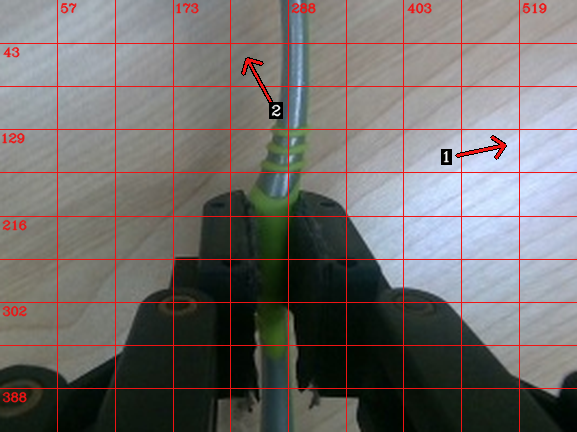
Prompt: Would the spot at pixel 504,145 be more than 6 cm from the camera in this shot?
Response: Yes

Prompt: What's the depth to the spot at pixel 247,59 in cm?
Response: ~12.3 cm

